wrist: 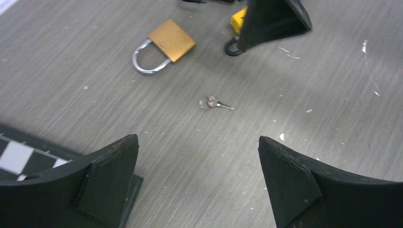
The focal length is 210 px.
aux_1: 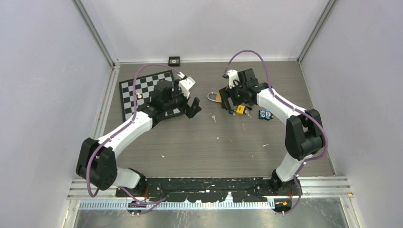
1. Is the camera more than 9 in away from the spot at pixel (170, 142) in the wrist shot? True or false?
True.
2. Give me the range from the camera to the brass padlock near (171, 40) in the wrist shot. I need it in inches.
About 13.2 in.
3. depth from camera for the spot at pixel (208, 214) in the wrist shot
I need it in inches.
About 11.4 in.
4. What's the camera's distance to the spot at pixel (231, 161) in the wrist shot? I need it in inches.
About 12.2 in.
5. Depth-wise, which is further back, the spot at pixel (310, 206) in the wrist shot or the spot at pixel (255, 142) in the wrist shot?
The spot at pixel (255, 142) in the wrist shot.
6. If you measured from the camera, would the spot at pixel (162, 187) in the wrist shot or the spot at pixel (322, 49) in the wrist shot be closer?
The spot at pixel (162, 187) in the wrist shot.
